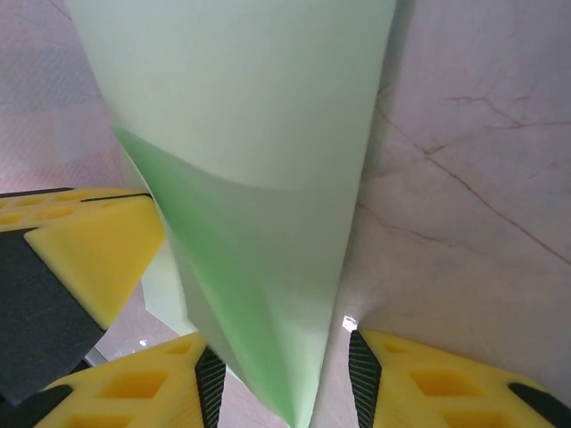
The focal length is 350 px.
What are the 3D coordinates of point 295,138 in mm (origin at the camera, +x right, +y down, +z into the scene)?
(3, -17, 78)

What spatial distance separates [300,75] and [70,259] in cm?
7.5

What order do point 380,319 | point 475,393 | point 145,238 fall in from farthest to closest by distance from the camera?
point 145,238 → point 380,319 → point 475,393

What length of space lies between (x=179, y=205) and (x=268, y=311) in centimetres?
4.4

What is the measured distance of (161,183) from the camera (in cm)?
11.6

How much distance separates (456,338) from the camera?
0.074 m

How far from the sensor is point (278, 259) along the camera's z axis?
9.6cm

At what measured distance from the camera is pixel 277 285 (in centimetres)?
10.1

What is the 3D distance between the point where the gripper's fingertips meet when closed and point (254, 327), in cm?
2.4

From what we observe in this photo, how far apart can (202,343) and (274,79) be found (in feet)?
0.201

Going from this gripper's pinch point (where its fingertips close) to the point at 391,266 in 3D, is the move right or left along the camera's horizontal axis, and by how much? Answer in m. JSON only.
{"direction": "right", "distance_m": 0.023}

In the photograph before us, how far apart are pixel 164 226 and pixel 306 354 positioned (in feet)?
0.208

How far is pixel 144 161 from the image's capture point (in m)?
0.118

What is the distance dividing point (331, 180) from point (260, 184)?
0.067 feet

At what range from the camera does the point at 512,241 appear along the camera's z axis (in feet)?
0.198

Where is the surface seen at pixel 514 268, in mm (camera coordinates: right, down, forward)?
(41, 10, 62)

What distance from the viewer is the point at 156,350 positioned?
0.251 ft

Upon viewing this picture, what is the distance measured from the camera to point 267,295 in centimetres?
10.5

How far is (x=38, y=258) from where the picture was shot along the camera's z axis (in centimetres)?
8.9

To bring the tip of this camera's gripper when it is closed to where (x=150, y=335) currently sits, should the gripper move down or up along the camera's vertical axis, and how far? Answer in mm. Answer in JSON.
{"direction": "down", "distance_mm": 28}

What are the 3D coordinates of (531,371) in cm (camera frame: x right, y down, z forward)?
(4.8, 3.0, 6.7)

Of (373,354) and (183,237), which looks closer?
(373,354)

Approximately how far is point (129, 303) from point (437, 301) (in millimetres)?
159

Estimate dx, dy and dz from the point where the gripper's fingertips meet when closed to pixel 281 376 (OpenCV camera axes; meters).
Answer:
(-0.001, 0.020, 0.026)

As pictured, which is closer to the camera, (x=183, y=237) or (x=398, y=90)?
(x=398, y=90)

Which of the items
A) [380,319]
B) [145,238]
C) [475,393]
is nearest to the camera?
[475,393]
